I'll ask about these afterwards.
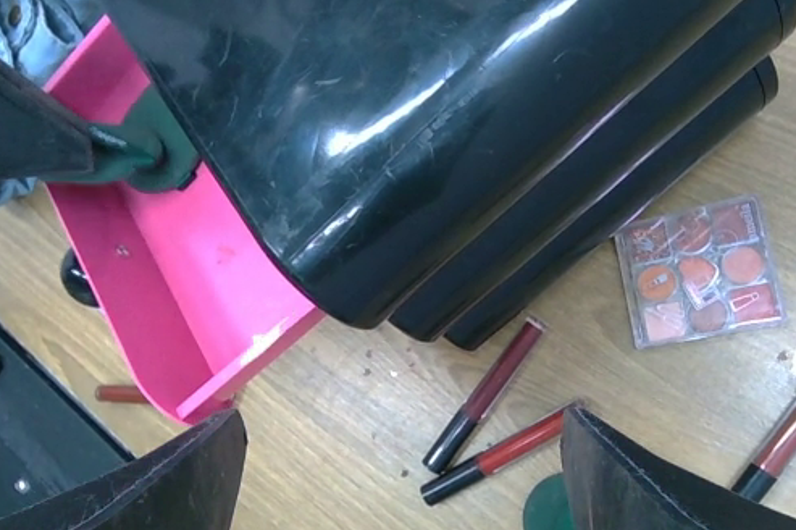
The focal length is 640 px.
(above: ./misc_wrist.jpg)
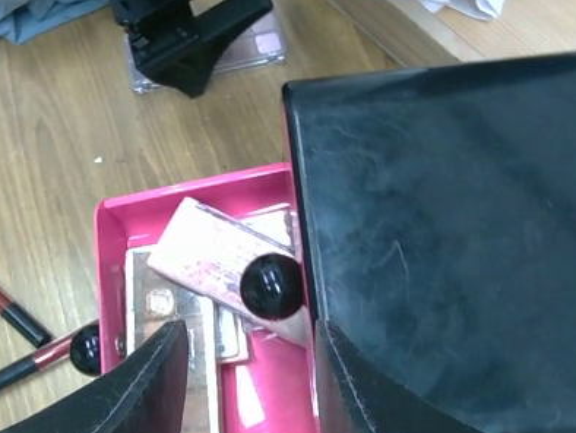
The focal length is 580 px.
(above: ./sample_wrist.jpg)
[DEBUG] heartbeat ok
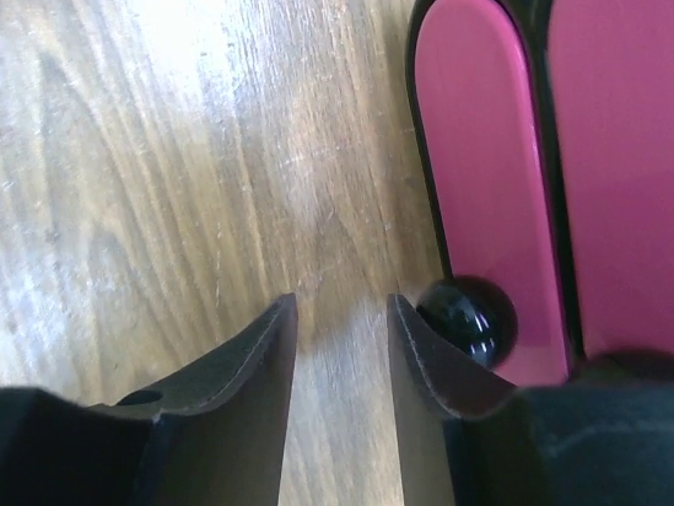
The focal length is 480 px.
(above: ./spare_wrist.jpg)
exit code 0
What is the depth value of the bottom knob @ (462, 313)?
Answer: roughly 5.2 inches
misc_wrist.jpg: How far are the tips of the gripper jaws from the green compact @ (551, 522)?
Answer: roughly 8.5 inches
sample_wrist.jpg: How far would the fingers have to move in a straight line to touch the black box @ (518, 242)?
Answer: roughly 5.1 inches
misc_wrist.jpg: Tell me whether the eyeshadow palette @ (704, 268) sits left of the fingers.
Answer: no
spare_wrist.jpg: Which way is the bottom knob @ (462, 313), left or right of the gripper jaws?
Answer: right
